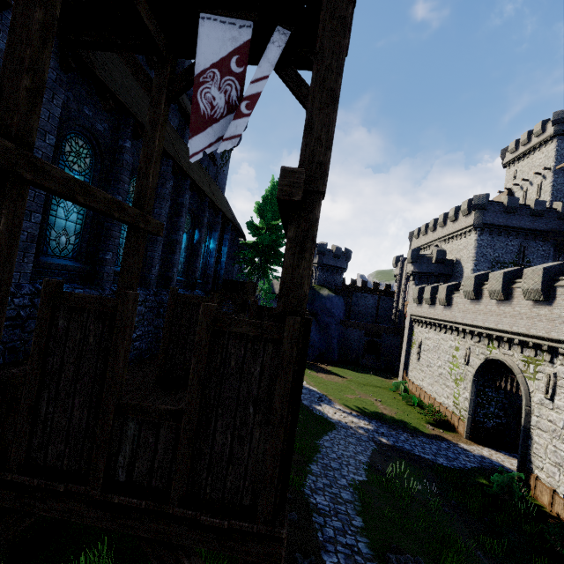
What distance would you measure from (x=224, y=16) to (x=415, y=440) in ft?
77.7

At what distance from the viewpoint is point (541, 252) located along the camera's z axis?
3322cm

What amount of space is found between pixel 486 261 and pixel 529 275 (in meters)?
20.3

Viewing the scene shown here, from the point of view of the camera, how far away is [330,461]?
13.6 m

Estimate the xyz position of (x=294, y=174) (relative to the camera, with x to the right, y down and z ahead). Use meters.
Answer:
(0.13, -1.09, 2.88)

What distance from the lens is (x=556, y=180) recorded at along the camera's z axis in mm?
38844

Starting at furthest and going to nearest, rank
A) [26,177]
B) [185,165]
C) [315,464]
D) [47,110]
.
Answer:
[185,165], [315,464], [47,110], [26,177]

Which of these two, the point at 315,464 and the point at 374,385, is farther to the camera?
the point at 374,385

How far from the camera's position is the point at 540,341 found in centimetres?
1548

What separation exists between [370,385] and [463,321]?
12.5 meters

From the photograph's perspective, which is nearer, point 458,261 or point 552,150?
point 458,261

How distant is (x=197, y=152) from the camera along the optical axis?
6320 millimetres

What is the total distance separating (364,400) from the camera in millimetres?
25969

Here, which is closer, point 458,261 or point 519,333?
point 519,333

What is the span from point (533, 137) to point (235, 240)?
48.8m

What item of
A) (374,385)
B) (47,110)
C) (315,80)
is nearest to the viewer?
(315,80)

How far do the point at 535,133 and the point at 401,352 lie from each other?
38.6m

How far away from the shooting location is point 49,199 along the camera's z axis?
24.4 ft

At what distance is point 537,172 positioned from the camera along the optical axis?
1608 inches

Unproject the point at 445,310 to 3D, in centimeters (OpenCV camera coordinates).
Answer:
(1495, 262, 2580)

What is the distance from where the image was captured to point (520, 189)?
4469 cm

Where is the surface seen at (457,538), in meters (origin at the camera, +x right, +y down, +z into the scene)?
(6.18, 9.00, 9.91)

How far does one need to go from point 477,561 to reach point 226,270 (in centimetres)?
2263
